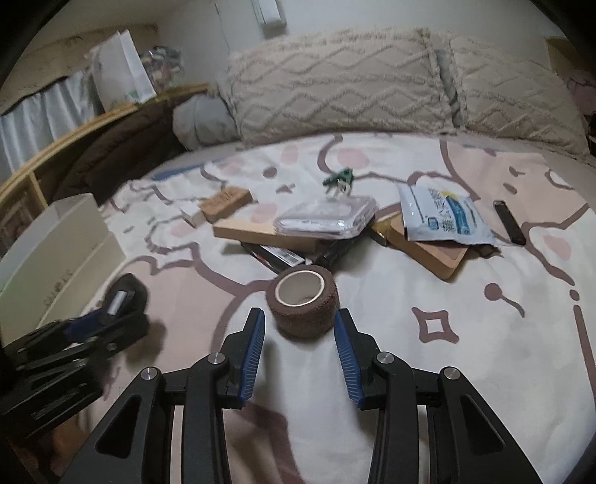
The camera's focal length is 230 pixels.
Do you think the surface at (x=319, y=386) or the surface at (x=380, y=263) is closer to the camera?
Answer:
Pretty sure it's the surface at (x=319, y=386).
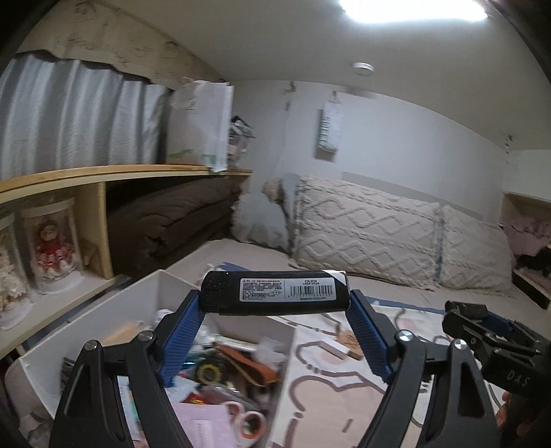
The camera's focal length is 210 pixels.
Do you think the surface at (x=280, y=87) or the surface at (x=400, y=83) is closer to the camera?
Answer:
Pretty sure it's the surface at (x=400, y=83).
